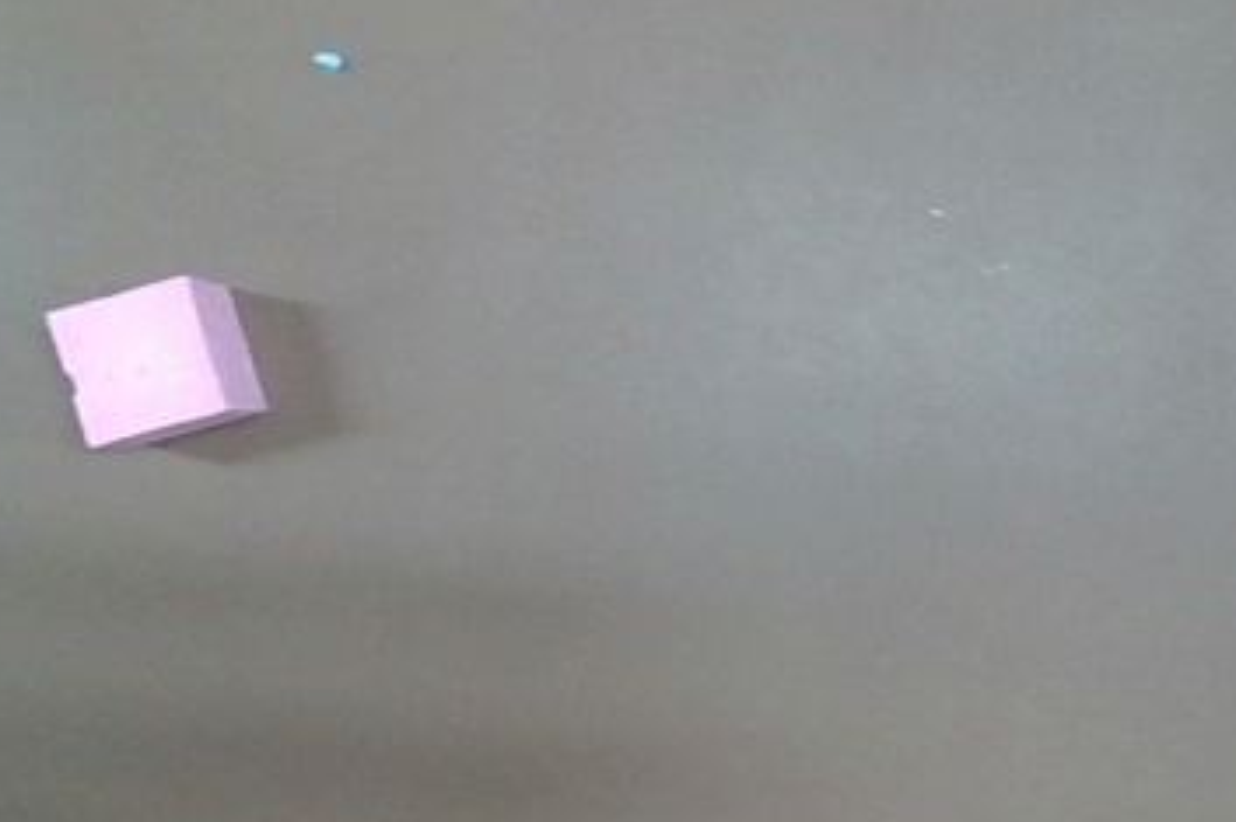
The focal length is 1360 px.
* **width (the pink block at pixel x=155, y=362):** 7.2 cm
